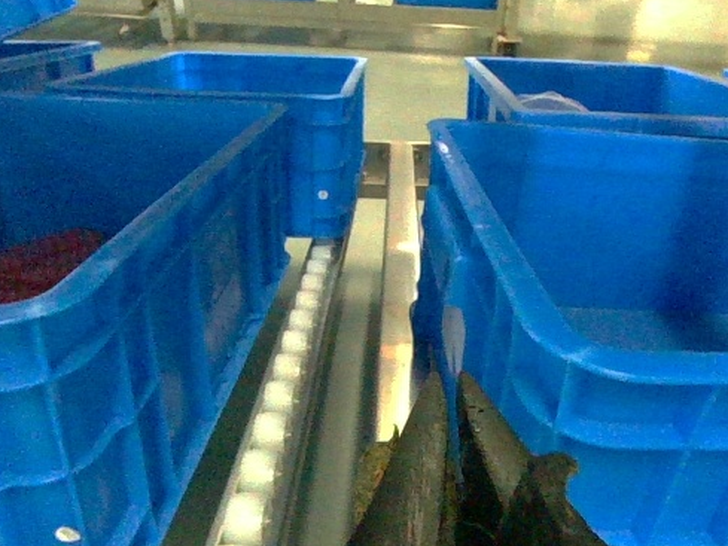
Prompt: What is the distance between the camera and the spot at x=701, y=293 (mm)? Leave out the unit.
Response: 524

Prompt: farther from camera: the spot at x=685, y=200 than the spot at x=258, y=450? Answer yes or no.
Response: yes

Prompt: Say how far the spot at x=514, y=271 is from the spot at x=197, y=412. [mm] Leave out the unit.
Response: 237

